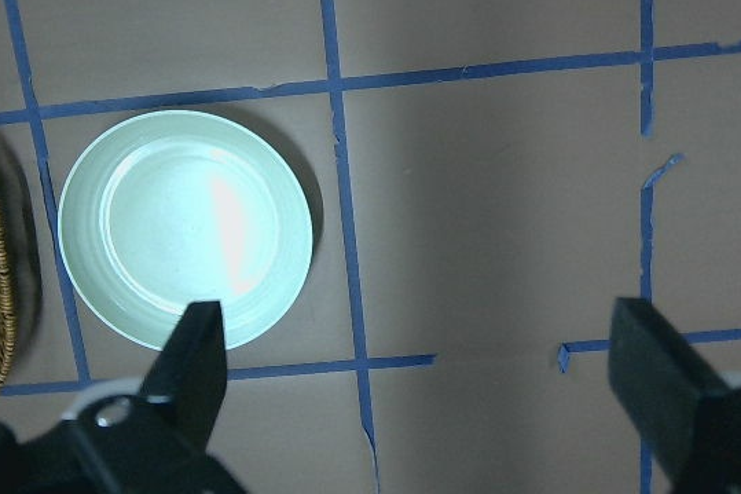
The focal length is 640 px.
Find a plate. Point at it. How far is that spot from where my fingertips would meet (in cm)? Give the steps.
Where the fingertips would meet: at (416, 317), depth: about 15.9 cm
Plate: at (183, 211), depth: about 51.2 cm
Ahead = object depth - fingertip depth = 51.2 - 15.9 = 35.3 cm
Right of the fingertips: about -16.0 cm
Down from the fingertips: about 0.1 cm
Straight-line distance = sqrt(ahead^2 + right^2 + down^2) = sqrt(35.3^2 + (-16.0)^2 + 0.1^2) = 38.8 cm
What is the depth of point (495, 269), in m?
0.524
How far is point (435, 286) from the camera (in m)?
0.528
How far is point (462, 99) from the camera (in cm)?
49.8
